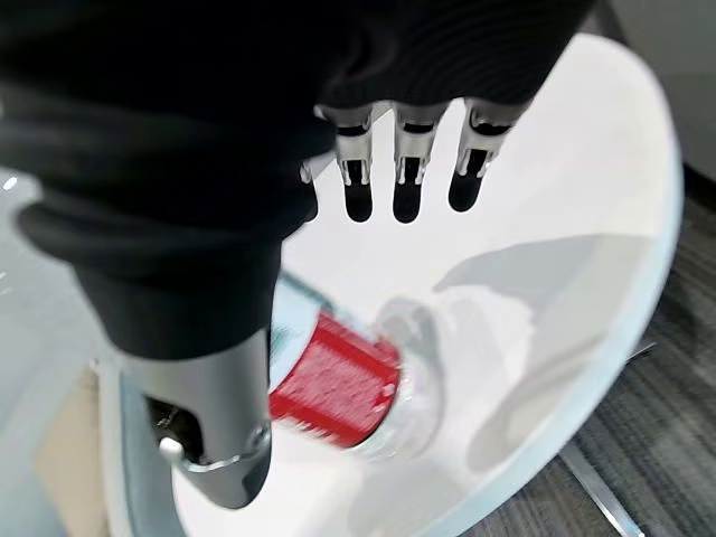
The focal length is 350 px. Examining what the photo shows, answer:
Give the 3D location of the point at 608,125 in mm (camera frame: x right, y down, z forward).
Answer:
(141, -84, 187)

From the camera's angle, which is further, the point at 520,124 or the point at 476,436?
the point at 520,124

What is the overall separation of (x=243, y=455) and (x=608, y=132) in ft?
0.749

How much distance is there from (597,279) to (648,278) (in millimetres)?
18

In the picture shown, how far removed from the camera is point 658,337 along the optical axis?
22.93 inches

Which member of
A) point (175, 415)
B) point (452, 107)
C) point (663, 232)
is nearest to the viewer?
point (175, 415)

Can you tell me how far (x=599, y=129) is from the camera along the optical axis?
191 millimetres

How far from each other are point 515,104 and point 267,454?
102 mm

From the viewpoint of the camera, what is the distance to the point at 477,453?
0.151 meters

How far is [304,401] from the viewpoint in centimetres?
16.6

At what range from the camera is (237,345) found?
6.3 cm

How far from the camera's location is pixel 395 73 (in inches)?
2.71

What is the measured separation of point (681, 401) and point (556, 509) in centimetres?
24.6

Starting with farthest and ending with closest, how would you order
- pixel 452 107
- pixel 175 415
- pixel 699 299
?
pixel 699 299 > pixel 452 107 > pixel 175 415

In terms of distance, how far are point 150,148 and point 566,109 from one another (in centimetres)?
24.5

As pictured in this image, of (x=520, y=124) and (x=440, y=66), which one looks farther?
(x=520, y=124)

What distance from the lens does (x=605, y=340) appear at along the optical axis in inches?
5.68

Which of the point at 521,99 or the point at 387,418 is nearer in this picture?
the point at 521,99

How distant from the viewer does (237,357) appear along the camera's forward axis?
0.212 ft

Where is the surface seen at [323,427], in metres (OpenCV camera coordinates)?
(-0.008, 0.070, 0.172)

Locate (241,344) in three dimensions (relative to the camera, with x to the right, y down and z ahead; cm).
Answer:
(-1.8, 1.1, 6.3)

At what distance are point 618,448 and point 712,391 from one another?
0.152 metres

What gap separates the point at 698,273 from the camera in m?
0.593
